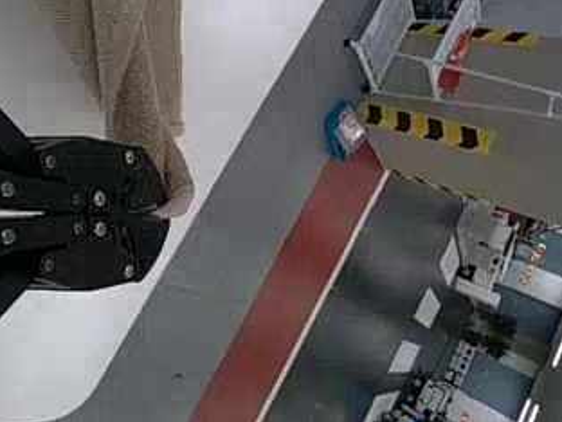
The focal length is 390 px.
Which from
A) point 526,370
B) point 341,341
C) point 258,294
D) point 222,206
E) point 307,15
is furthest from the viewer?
point 526,370

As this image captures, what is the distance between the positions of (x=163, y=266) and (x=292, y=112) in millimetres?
1552

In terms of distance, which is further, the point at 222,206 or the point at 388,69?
the point at 388,69

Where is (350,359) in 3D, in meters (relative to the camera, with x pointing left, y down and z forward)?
(-0.765, 1.633, 4.255)

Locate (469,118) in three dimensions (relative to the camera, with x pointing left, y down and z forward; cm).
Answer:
(-100.7, -49.6, 203.7)

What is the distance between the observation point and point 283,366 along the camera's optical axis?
293.4 centimetres

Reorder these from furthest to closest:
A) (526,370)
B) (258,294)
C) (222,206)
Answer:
(526,370) > (258,294) > (222,206)

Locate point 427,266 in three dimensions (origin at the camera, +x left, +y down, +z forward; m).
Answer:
(-2.194, 0.821, 5.733)

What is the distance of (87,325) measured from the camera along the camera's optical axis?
455 millimetres

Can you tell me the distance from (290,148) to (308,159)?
20.1cm

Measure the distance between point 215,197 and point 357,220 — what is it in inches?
62.57

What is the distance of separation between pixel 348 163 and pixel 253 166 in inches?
37.36

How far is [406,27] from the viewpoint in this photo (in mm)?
2350

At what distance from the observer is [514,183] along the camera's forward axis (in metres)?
2.150

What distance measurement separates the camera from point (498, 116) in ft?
6.426

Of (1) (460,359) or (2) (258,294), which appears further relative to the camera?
(1) (460,359)

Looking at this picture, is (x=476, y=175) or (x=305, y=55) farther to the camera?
(x=476, y=175)

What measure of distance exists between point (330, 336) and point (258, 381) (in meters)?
1.011

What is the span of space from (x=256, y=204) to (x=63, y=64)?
5.374 feet

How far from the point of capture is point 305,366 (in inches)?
129.37

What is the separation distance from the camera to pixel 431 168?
2545 millimetres

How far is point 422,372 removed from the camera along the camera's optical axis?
31.450ft

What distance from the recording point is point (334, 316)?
3.371 m
